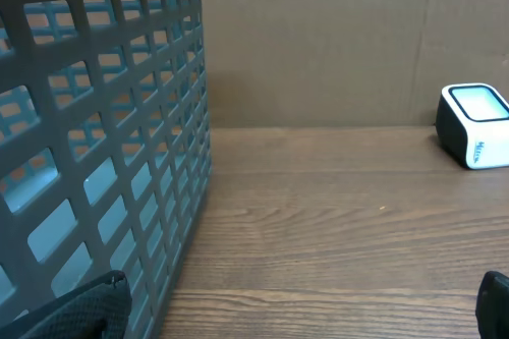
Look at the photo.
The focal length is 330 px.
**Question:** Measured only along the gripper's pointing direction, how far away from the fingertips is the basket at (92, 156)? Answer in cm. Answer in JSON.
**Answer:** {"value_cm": 6.5}

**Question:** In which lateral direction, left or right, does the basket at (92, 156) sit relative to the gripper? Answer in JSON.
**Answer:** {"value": "left"}

